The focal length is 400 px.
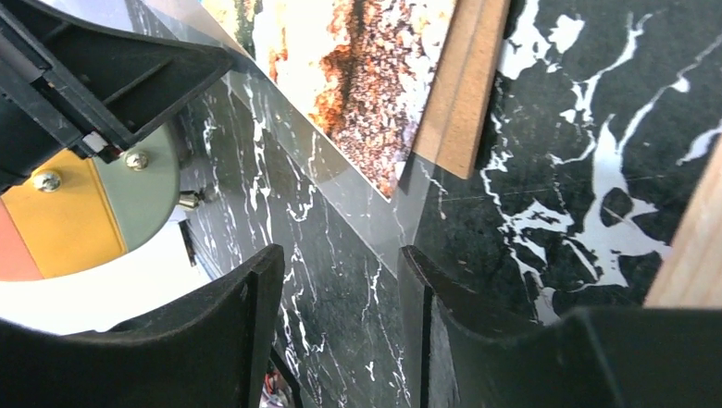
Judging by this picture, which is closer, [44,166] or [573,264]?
[573,264]

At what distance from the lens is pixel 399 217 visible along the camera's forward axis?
0.164 metres

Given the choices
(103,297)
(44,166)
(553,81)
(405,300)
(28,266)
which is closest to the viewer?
(553,81)

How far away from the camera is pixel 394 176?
0.151 metres

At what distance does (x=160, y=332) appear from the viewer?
65 mm

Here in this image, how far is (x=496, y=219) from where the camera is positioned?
0.123 meters

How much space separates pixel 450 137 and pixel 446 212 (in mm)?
29

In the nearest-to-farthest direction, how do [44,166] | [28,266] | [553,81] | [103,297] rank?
[553,81] → [44,166] → [28,266] → [103,297]

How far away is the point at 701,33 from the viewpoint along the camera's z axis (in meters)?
0.071

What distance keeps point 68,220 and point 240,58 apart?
0.287 meters

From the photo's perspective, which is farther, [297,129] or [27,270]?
[27,270]

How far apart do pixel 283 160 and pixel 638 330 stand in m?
0.226

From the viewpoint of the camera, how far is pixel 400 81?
0.132 meters

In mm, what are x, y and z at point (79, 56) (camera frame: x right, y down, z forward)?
(-145, -76, 203)

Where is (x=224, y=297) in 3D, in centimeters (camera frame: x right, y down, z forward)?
(-3.1, 2.1, 9.1)

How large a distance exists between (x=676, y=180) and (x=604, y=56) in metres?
0.030

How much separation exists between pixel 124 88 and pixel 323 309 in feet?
0.577

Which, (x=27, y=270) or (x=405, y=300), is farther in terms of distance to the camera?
(x=27, y=270)

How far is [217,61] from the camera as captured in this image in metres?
0.240

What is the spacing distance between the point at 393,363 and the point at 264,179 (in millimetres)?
152

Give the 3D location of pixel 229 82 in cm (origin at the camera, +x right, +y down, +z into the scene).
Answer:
(-9.2, -8.5, 27.9)

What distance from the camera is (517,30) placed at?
0.324ft

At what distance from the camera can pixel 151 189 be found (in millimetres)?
438
